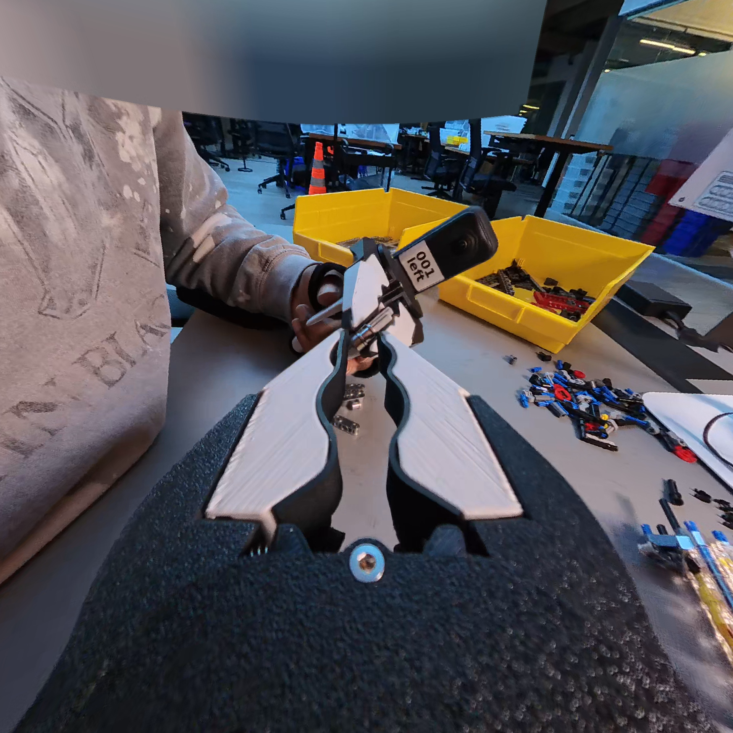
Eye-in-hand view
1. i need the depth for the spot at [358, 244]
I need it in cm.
roughly 21.9 centimetres
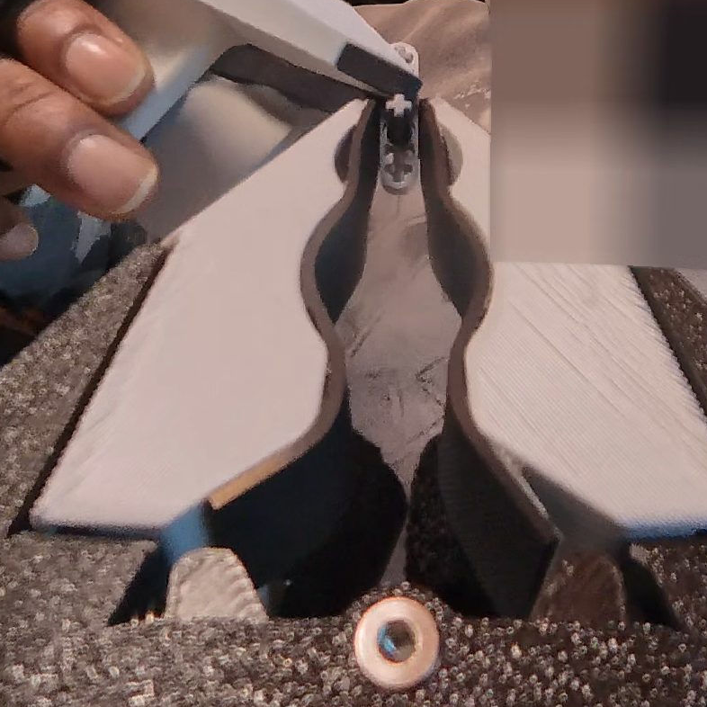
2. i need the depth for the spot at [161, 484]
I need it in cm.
roughly 7.3 centimetres
